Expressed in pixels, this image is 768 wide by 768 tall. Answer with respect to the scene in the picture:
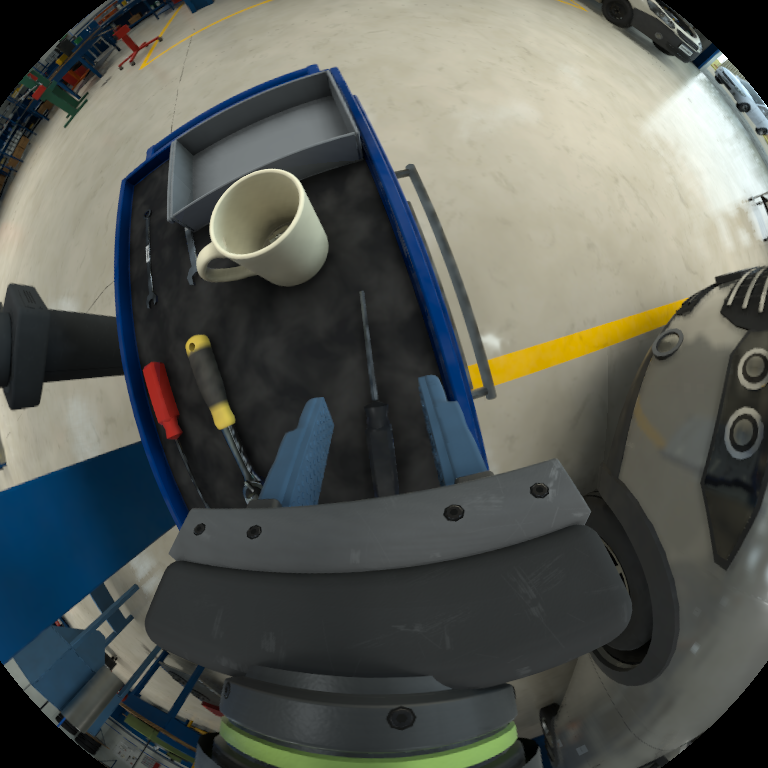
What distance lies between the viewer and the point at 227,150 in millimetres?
247

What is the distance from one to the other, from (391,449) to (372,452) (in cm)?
1.7

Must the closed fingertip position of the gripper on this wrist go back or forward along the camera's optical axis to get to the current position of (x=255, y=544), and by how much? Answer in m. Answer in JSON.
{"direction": "back", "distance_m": 0.096}

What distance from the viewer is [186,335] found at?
0.270m

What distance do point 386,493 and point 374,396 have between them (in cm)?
9.1

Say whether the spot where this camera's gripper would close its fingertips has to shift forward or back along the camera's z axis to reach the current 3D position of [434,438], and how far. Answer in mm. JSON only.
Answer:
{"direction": "back", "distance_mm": 52}

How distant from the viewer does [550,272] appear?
96.5 centimetres

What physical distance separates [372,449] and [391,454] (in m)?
0.018

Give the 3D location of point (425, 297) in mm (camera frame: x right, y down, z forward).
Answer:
(36, -75, 239)

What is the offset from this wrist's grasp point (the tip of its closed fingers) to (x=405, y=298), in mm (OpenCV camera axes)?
(26, -91, 106)

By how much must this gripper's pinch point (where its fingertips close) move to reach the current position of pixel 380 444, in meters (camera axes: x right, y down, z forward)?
(0.002, 0.043, 0.094)

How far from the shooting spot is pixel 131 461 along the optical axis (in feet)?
1.951

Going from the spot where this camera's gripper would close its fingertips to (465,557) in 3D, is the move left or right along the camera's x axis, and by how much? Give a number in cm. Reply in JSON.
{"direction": "right", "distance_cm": 2.2}

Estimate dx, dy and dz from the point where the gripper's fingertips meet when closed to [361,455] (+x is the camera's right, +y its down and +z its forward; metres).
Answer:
(-0.017, 0.060, 0.120)

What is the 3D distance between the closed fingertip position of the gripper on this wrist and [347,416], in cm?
12.2

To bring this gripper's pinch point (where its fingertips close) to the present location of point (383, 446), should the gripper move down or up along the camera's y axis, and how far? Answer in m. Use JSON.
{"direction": "down", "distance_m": 0.045}

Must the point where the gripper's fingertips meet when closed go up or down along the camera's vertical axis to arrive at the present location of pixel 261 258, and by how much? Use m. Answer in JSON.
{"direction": "up", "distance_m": 0.099}

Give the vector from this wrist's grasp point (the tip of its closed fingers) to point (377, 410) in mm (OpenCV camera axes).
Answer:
(0, 13, 93)

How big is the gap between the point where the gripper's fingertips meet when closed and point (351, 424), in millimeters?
124

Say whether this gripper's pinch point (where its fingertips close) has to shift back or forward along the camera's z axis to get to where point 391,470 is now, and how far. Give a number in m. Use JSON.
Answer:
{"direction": "forward", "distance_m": 0.095}
